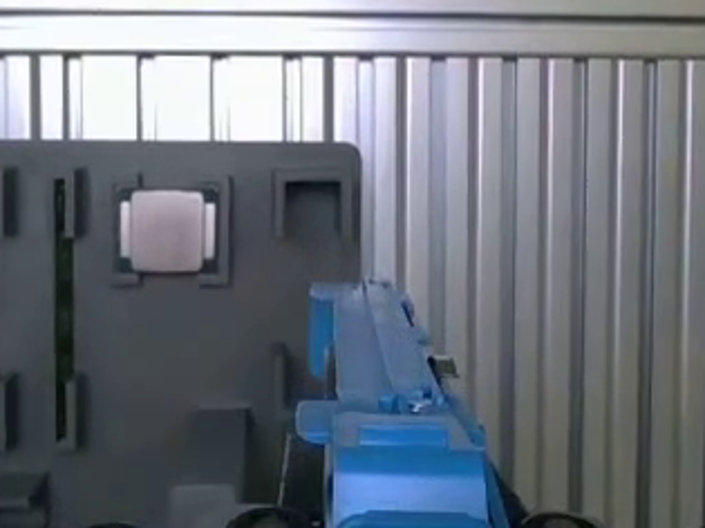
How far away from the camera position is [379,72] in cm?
48.5

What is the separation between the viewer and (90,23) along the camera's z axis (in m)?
0.458

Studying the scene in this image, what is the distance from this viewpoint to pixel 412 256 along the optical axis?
49.6cm

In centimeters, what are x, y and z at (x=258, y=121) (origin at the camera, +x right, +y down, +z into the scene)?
(-5.1, -7.8, 47.7)

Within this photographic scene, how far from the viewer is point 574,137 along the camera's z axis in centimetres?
50.4

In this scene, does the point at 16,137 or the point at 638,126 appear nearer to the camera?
the point at 16,137

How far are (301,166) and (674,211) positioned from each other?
216 millimetres

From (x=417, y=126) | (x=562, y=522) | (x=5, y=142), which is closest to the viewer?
(x=562, y=522)

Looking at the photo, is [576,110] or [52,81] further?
[576,110]

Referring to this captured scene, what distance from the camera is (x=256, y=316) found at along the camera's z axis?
0.474m

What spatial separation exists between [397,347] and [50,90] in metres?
0.345

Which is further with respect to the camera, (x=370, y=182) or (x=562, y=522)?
(x=370, y=182)

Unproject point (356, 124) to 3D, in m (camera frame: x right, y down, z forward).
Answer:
(0.002, -0.077, 0.486)

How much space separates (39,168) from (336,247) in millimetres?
162

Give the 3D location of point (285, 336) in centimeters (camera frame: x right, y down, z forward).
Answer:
(-3.6, 3.8, 47.7)

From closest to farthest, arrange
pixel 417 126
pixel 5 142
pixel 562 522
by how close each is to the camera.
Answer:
pixel 562 522
pixel 5 142
pixel 417 126

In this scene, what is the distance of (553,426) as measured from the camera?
513 mm

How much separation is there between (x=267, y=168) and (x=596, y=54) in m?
0.199

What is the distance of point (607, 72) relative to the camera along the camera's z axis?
50.3 centimetres

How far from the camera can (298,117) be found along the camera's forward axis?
0.481 m

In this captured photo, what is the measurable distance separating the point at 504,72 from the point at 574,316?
0.469ft

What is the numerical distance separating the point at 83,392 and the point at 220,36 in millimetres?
203

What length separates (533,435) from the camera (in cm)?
51.2
